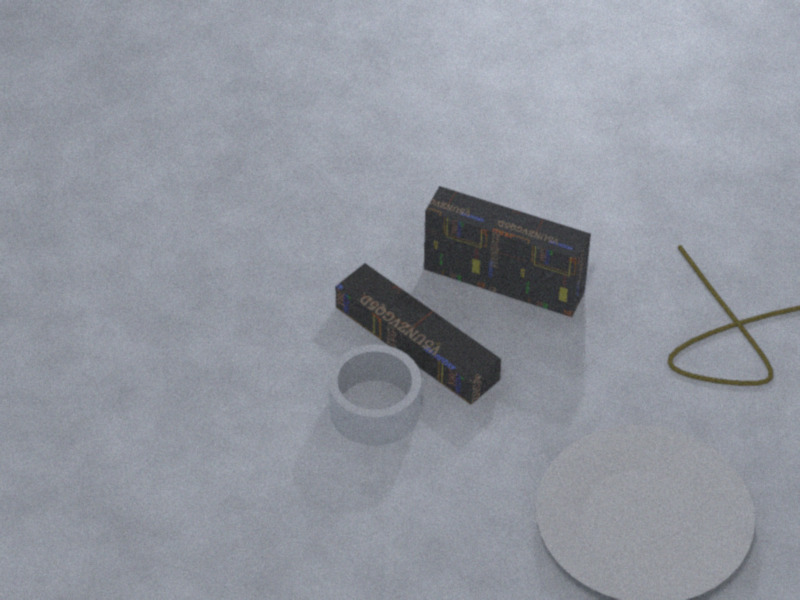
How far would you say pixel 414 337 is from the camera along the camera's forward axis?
247.3 cm

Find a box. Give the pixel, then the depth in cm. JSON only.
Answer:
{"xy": [506, 251], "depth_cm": 250.4}

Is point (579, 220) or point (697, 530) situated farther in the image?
point (579, 220)

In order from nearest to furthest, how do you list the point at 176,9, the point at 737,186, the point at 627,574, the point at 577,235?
the point at 627,574
the point at 577,235
the point at 737,186
the point at 176,9

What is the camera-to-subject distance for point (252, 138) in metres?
2.71

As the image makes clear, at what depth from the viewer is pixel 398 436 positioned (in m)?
2.43

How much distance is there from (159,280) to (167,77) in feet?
1.03

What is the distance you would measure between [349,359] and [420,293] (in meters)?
0.16

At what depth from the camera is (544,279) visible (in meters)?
2.51

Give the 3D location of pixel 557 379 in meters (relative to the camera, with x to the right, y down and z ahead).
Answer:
(0.164, 0.083, 2.485)

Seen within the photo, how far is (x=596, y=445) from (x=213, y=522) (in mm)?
394

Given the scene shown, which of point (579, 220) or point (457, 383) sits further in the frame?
point (579, 220)

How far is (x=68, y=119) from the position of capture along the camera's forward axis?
2.73 m

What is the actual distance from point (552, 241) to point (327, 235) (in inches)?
10.74

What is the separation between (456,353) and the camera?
2459 millimetres

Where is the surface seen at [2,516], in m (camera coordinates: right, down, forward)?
(-0.395, 0.215, 2.365)

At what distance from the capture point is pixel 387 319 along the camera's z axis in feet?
8.16

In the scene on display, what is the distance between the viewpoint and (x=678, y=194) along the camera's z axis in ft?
8.72
